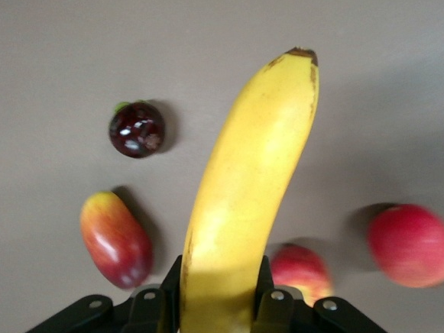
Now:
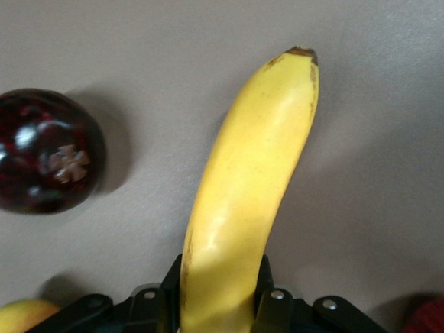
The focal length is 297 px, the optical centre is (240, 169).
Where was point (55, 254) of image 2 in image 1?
[124, 174]
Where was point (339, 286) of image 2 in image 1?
hidden
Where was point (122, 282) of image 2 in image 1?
[153, 198]
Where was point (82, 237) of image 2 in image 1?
[139, 170]
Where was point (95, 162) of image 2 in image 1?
[161, 142]
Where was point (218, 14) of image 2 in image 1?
[236, 86]
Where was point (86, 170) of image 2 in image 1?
[158, 145]
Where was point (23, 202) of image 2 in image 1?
[128, 151]
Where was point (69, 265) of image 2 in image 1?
[129, 182]
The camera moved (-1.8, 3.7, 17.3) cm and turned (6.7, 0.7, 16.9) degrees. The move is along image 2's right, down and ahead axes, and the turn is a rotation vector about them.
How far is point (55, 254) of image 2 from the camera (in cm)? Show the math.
Same point in image 1: (124, 174)
Lens distortion: small
Without the rotation = (124, 174) rotated by (-6.7, -0.7, -16.9) degrees = (130, 243)
Disparity in x = 130 - 55 = 75 px
Pixels from centre = 130 - 240 = -110 px
Depth = (focal length * move right - pixels from centre * move ahead) / disparity = (297 * (-1.8) - (-110) * 17.3) / 75 = (-534.6 - (-1903)) / 75 = 1368.4 / 75 = 18.2 cm
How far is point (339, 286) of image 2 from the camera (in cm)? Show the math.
Same point in image 1: hidden, so can't triangulate
Depth by eye: about 16.9 cm
